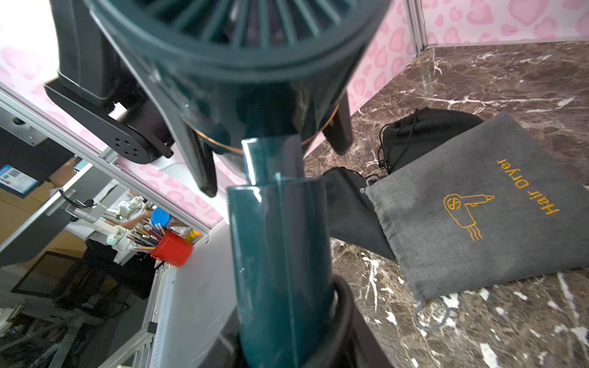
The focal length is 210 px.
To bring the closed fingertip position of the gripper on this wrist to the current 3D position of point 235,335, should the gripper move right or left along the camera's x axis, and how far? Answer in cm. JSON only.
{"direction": "left", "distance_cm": 2.0}

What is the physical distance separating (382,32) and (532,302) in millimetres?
765

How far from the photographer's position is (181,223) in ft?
2.56

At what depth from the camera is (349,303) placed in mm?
70

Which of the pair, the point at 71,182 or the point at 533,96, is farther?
the point at 71,182

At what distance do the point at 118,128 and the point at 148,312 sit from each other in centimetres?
71.4

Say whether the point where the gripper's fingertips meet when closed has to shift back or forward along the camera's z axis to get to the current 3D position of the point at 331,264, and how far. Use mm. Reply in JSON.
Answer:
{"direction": "back", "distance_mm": 26}

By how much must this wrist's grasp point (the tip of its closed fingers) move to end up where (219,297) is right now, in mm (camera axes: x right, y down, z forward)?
(-199, 233, 463)

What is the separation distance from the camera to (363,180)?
43.2 centimetres

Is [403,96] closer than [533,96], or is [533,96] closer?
[533,96]

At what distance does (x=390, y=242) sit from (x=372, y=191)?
0.08 m

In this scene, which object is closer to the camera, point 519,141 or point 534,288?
point 534,288

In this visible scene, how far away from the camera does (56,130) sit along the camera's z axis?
0.53m

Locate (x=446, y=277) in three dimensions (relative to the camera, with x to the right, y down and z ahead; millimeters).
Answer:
(215, 121, 287)

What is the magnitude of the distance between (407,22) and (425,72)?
8.54 inches

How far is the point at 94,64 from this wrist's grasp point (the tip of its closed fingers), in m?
0.30

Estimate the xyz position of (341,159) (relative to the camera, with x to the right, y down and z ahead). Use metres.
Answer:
(0.146, -0.070, 0.609)

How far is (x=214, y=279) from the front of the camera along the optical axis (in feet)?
2.02

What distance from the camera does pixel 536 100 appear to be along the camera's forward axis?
39.1 cm

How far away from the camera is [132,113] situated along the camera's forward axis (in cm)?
28.9

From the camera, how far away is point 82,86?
0.24m

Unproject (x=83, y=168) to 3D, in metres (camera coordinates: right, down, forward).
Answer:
(-0.668, -0.048, 0.657)

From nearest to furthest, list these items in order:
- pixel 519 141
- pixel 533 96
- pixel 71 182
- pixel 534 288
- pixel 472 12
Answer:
pixel 534 288 → pixel 519 141 → pixel 533 96 → pixel 472 12 → pixel 71 182

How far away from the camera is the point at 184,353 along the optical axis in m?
0.51

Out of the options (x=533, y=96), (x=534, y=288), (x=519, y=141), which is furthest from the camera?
(x=533, y=96)

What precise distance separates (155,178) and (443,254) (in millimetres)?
774

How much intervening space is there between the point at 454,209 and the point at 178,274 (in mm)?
836
